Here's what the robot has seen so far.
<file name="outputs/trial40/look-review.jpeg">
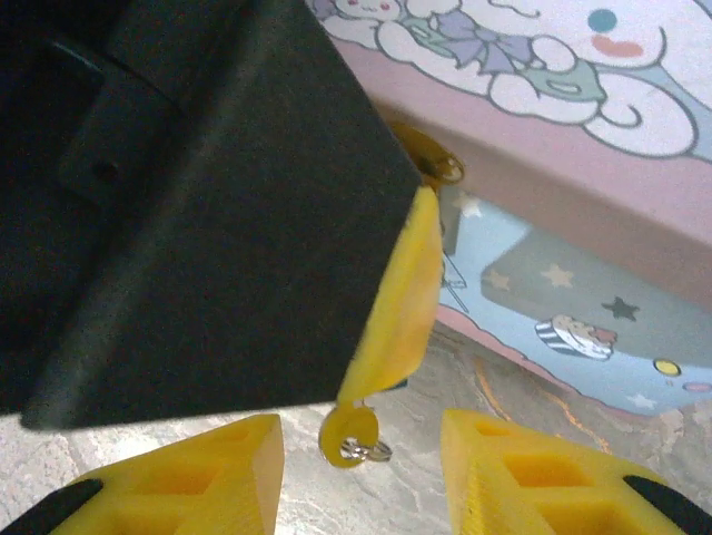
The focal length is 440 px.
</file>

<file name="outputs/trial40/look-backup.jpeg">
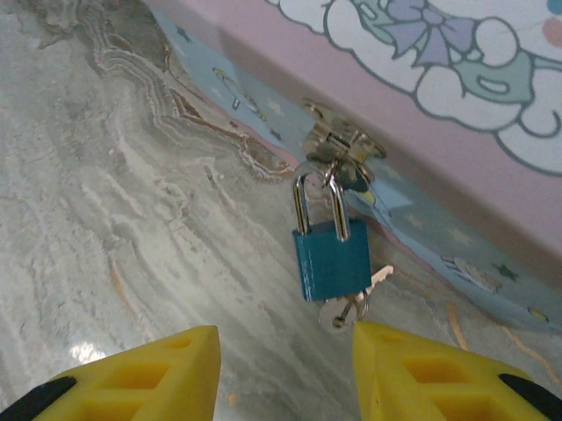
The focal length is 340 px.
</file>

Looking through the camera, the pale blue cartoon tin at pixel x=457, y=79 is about six centimetres away.
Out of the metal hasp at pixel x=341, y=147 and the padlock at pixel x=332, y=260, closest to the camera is the metal hasp.
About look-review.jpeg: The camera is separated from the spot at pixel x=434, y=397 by seventeen centimetres.
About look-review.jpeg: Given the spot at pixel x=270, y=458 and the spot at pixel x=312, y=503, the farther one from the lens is the spot at pixel x=312, y=503.
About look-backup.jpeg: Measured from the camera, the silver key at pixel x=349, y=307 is thirteen centimetres away.
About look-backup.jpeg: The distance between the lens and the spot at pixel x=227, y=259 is fourteen centimetres.
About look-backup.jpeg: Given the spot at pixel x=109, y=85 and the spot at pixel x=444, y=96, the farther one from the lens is the spot at pixel x=109, y=85.
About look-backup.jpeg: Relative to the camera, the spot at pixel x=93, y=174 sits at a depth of fifteen centimetres.
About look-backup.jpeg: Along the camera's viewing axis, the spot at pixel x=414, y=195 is eight centimetres out.
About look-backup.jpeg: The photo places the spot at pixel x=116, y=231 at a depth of fourteen centimetres.
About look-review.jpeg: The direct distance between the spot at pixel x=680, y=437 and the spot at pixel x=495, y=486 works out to fourteen centimetres.
